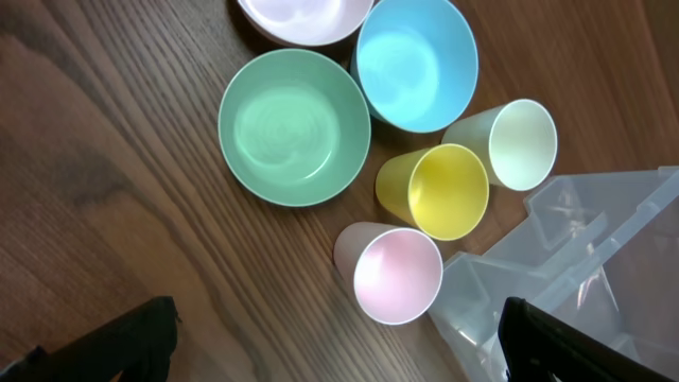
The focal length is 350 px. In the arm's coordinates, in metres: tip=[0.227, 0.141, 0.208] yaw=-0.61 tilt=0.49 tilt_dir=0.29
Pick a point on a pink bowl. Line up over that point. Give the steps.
Pink bowl: at (300, 22)
Spot straight below the gripper: (259, 210)
Error right in the picture ≈ 0.035 m
Error up in the picture ≈ 0.165 m
Picture right, in the arm's axes = (cos(yaw), sin(yaw)) = (cos(-0.61), sin(-0.61)) = (0.820, -0.573)
Picture up, in the arm's axes = (-sin(yaw), cos(yaw)) = (0.573, 0.820)
Move = error right × picture right + error up × picture up = 0.035 × (0.820, -0.573) + 0.165 × (0.573, 0.820) = (0.123, 0.115) m
Goal = tip + move = (0.227, 0.141) + (0.123, 0.115) = (0.350, 0.256) m
Distance to move = √(0.123² + 0.115²) = 0.168 m
Lined up to begin with (within 0.02 m)? 0.168 ≥ 0.02, so no
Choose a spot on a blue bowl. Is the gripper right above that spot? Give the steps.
Blue bowl: at (416, 56)
Spot straight below the gripper: (259, 210)
Error right in the picture ≈ 0.151 m
Error up in the picture ≈ 0.148 m
Picture right, in the arm's axes = (cos(yaw), sin(yaw)) = (cos(-0.61), sin(-0.61)) = (0.820, -0.573)
Picture up, in the arm's axes = (-sin(yaw), cos(yaw)) = (0.573, 0.820)
Move = error right × picture right + error up × picture up = 0.151 × (0.820, -0.573) + 0.148 × (0.573, 0.820) = (0.209, 0.035) m
Goal = tip + move = (0.227, 0.141) + (0.209, 0.035) = (0.436, 0.176) m
Distance to move = √(0.209² + 0.035²) = 0.212 m
Lined up (within 0.02 m)? 0.212 ≥ 0.02, so no
